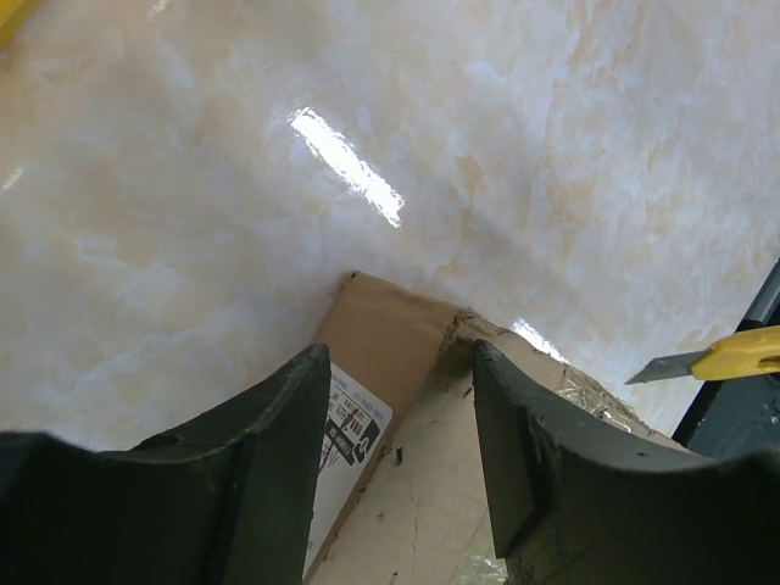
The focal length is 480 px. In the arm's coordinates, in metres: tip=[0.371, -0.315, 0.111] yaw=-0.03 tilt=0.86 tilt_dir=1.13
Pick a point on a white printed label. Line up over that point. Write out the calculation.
White printed label: at (358, 417)
Spot straight below the gripper: (362, 335)
Offset right in the image ≈ -0.009 m
Offset up in the image ≈ -0.024 m
Image right, in the arm's axes = (cos(yaw), sin(yaw)) = (cos(-0.03), sin(-0.03)) = (1.000, -0.030)
Image up, in the arm's axes = (-sin(yaw), cos(yaw)) = (0.030, 1.000)
Move = offset right × image right + offset up × image up = -0.009 × (1.000, -0.030) + (-0.024) × (0.030, 1.000) = (-0.010, -0.024) m
New position = tip + move = (0.371, -0.315) + (-0.010, -0.024) = (0.361, -0.339) m
Length of the move = √((-0.010)² + (-0.024)²) = 0.026 m
Already lined up (within 0.02 m)? 0.026 ≥ 0.02, so no
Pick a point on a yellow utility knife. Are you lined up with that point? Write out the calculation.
Yellow utility knife: at (744, 354)
Spot straight below the gripper: (362, 335)
Offset right in the image ≈ 0.094 m
Offset up in the image ≈ 0.001 m
Image right, in the arm's axes = (cos(yaw), sin(yaw)) = (cos(-0.03), sin(-0.03)) = (1.000, -0.030)
Image up, in the arm's axes = (-sin(yaw), cos(yaw)) = (0.030, 1.000)
Move = offset right × image right + offset up × image up = 0.094 × (1.000, -0.030) + 0.001 × (0.030, 1.000) = (0.094, -0.002) m
New position = tip + move = (0.371, -0.315) + (0.094, -0.002) = (0.465, -0.317) m
Length of the move = √(0.094² + (-0.002)²) = 0.094 m
Lined up (within 0.02 m)? 0.094 ≥ 0.02, so no
